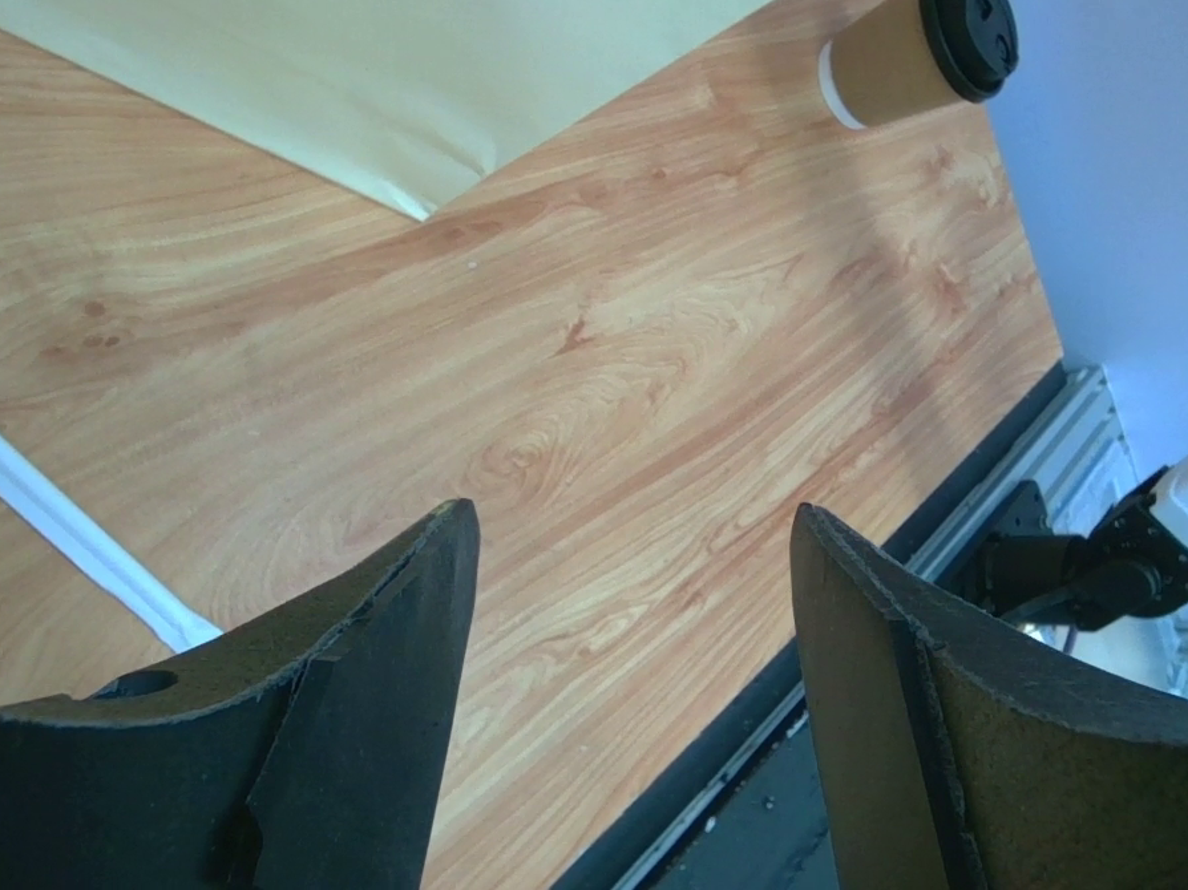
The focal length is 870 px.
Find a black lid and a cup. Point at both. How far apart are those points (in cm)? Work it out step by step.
Black lid: pixel (965, 15), depth ≈ 48.9 cm
Cup: pixel (924, 57), depth ≈ 50.3 cm
Offset in the image plane ≈ 2.7 cm
Depth offset = 50.3 - 48.9 = 1.4 cm
Straight-line distance = sqrt(offset in the image plane^2 + depth offset^2) = sqrt(2.7^2 + 1.4^2) = 3.0 cm
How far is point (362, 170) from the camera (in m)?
0.334
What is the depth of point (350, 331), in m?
0.335
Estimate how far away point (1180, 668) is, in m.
0.845
